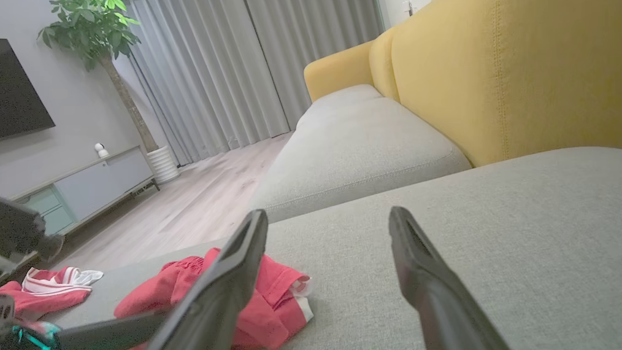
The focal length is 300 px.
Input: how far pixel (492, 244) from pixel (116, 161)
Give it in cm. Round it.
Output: 314 cm
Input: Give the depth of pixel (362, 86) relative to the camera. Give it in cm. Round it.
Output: 259 cm
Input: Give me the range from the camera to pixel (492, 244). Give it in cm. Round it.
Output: 28 cm
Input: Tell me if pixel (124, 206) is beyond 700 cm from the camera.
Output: no
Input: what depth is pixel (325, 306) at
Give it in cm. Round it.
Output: 28 cm
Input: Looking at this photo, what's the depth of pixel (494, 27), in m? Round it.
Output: 0.52 m
